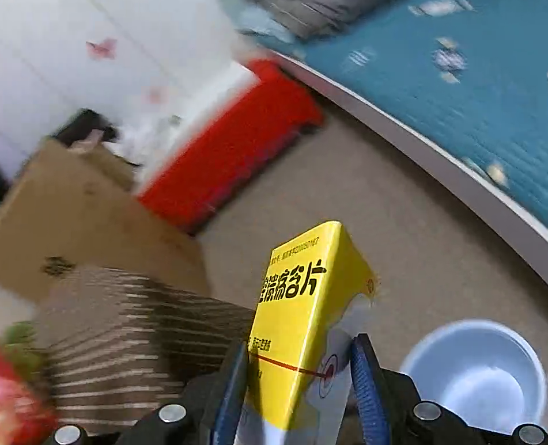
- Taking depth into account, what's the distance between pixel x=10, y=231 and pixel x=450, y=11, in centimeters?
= 140
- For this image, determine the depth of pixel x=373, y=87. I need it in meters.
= 0.72
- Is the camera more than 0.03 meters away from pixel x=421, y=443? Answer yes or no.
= yes
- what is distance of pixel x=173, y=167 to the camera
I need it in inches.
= 54
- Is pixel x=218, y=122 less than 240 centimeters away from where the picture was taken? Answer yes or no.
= yes
